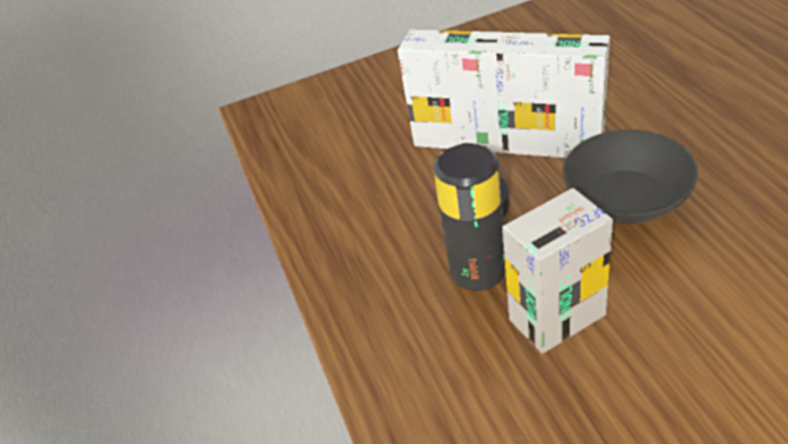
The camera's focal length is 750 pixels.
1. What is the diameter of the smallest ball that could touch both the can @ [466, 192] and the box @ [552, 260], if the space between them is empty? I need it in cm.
3.7
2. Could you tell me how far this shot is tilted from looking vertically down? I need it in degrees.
47
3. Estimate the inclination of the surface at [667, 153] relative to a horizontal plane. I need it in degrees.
59
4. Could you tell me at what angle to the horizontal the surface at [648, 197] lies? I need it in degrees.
0
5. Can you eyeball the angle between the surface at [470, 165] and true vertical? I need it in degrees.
90
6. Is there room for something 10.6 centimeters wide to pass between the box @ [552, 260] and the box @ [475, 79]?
Yep.
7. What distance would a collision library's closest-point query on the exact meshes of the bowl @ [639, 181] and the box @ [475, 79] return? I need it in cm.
0.7
